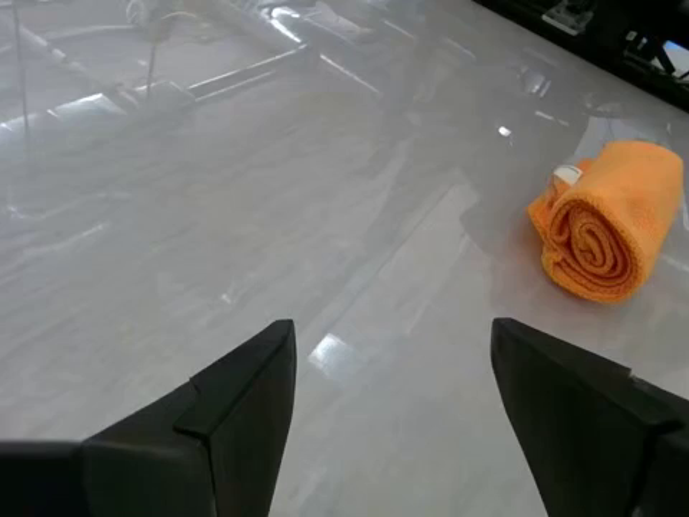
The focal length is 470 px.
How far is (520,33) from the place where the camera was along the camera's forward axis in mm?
571

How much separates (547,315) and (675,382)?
0.236 feet

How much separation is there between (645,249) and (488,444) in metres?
0.132

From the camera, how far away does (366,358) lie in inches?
7.10

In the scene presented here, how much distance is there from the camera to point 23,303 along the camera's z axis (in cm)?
15.2

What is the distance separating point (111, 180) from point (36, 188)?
0.091 feet

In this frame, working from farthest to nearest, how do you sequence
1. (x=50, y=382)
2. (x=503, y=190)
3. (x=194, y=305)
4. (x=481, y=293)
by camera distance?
(x=503, y=190)
(x=481, y=293)
(x=194, y=305)
(x=50, y=382)

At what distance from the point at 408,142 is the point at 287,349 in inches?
9.29

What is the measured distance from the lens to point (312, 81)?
1.051 ft

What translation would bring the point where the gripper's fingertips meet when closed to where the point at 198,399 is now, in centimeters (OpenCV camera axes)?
(-3.2, 0.0, -4.4)

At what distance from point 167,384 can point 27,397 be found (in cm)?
3.8

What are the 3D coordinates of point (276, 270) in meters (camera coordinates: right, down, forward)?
(-0.029, 0.005, 0.196)

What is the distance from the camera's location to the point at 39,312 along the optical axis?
0.500 feet

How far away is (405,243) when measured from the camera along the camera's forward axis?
235 mm

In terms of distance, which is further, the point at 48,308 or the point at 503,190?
the point at 503,190

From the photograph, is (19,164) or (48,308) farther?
(19,164)

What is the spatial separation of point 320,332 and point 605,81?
1.780ft

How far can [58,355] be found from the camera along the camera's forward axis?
0.145 meters

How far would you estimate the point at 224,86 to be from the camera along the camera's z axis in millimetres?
279

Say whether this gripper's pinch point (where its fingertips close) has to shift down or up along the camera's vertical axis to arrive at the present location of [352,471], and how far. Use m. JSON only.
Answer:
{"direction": "down", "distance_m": 0.049}

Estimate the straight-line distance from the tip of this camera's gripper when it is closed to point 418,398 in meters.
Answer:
0.076

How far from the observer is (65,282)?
162 mm

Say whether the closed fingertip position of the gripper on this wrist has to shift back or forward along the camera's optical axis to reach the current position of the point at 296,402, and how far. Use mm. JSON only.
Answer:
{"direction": "forward", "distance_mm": 50}

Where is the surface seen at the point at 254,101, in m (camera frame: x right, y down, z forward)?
(-0.054, -0.094, 0.280)

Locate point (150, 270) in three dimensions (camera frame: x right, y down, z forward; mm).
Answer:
(-74, 5, 176)

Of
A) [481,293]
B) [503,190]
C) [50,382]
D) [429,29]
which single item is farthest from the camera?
[429,29]

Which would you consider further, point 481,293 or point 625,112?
point 625,112
